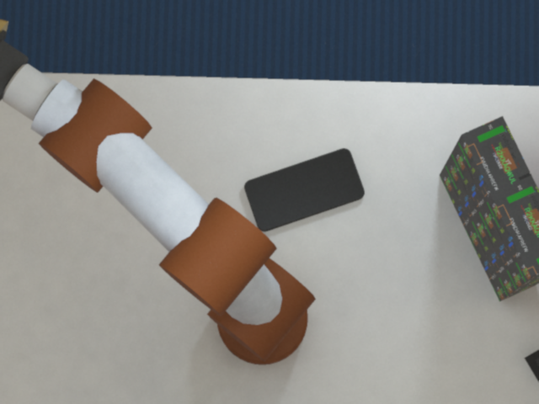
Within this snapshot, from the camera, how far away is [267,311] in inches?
85.72

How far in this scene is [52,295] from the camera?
96.16 inches

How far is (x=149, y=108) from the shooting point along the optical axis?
8.147ft

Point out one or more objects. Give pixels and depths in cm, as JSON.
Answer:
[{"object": "phone", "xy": [304, 189], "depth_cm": 245.6}]

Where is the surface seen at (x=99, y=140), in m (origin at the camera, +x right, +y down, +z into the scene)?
(-0.203, -0.073, 2.101)

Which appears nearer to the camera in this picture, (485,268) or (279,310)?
(279,310)

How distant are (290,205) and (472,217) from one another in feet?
0.86

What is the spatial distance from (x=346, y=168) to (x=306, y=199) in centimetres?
7.1

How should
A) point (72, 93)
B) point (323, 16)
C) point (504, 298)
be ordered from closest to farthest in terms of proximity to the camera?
point (72, 93)
point (504, 298)
point (323, 16)

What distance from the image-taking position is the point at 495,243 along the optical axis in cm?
227.4

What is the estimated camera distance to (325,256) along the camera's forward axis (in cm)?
245.0

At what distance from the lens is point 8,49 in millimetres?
2143

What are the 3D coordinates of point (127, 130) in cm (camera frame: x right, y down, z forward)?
(-17.1, -8.7, 211.2)

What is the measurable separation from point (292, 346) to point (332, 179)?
24.4 cm

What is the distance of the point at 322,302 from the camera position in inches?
96.05

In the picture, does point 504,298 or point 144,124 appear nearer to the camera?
point 144,124

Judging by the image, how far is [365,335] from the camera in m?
2.43

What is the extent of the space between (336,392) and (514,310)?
272 mm
